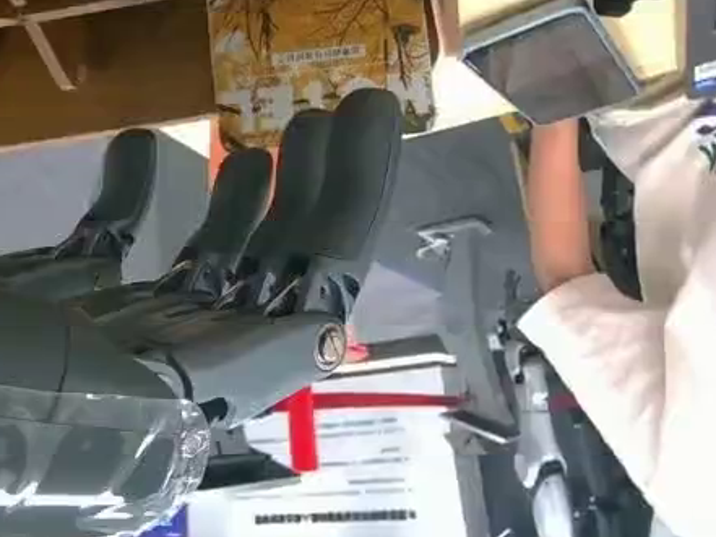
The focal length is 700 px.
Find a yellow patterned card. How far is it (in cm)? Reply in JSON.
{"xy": [315, 39], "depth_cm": 18.4}
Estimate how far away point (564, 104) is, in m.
0.510
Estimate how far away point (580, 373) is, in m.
0.800
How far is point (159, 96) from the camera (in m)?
0.197
